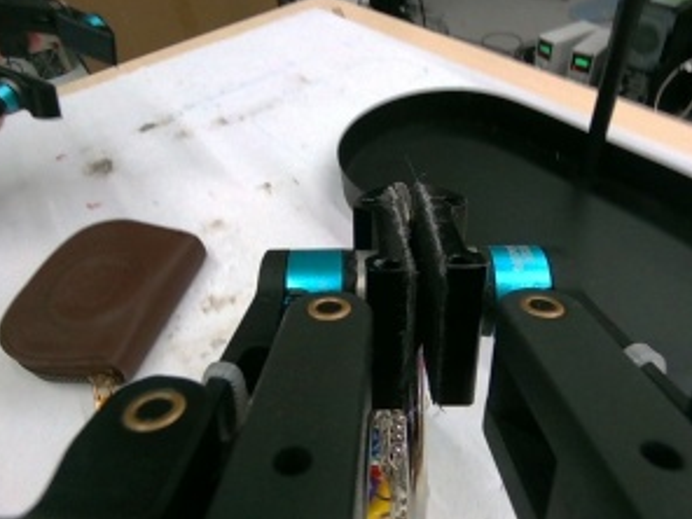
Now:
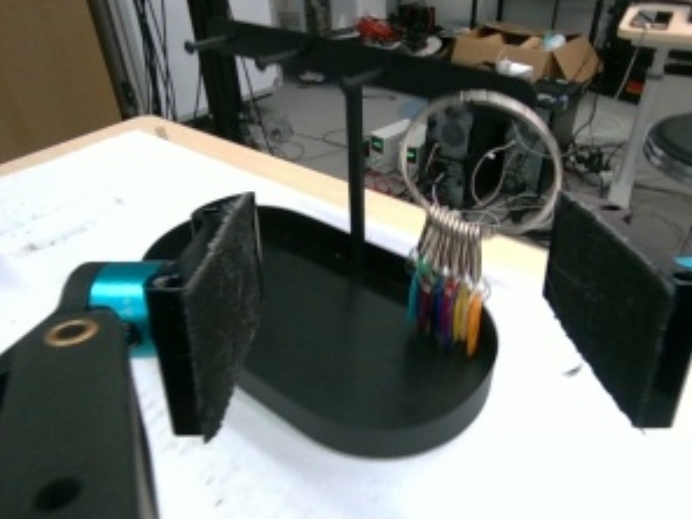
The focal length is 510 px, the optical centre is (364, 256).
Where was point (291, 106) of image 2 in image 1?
[448, 4]
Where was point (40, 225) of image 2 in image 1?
[229, 100]
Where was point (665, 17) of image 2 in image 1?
out of view
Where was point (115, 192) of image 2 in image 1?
[300, 71]
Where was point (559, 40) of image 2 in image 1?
out of view
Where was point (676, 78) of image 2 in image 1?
out of view
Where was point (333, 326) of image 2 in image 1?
[558, 235]
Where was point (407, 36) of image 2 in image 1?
out of view
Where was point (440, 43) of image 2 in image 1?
out of view
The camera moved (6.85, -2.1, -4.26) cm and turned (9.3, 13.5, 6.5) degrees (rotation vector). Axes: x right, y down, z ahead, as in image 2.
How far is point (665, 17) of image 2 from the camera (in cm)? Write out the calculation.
In image 1: out of view, so can't triangulate
Depth ~ 119.2 cm
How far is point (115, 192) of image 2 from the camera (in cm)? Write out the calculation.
In image 1: (300, 71)
Lens distortion: small
With the camera's turn undone = (300, 71) rotated by (-9.3, -13.5, -6.5) degrees = (161, 167)
Parallax in x = 161 - 115 = 46 px
Pixels from centre = 161 - 364 = -203 px
Depth = (focal length * move right - pixels from centre * move ahead) / parallax = (510 * 6.85 - (-203) * (-4.26)) / 46 = (3493.5 - 864.78) / 46 = 2628.72 / 46 = 57.1 cm
